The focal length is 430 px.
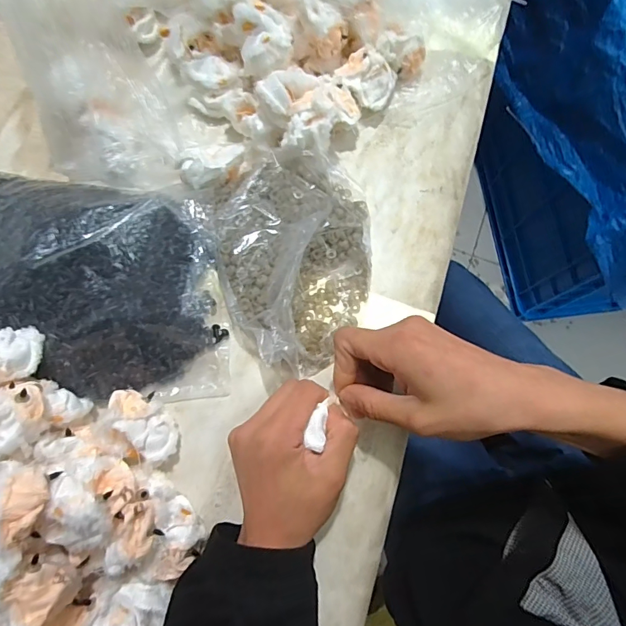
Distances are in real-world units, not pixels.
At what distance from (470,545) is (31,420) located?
38.9 centimetres

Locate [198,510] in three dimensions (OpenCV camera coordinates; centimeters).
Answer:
(-8.9, 15.4, 33.5)

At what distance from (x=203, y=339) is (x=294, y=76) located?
0.791ft

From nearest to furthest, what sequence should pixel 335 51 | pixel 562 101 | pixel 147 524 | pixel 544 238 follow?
pixel 147 524
pixel 335 51
pixel 562 101
pixel 544 238

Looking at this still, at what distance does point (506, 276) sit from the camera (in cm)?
110.0

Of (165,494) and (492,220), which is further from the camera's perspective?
(492,220)

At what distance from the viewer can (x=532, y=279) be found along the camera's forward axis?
39.80 inches

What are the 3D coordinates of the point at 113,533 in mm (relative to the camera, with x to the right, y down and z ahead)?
(-132, 146, 284)

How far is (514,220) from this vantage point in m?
1.049

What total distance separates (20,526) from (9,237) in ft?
0.727

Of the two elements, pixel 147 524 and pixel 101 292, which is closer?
pixel 147 524

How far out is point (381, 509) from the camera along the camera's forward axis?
13.17 inches

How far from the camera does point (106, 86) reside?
1.187ft

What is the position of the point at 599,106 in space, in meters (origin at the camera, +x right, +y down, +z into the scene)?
(0.474, -0.342, 0.710)

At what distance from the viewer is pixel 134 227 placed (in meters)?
0.348

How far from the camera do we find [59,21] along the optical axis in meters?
0.320

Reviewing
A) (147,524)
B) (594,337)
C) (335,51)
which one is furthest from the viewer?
(594,337)

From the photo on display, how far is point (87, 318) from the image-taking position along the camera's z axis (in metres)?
0.341

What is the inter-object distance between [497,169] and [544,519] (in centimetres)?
94.4

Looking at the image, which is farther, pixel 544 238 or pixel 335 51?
pixel 544 238

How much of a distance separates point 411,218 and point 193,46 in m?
0.277

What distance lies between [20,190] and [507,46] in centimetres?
100.2

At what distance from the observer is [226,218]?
37.5cm
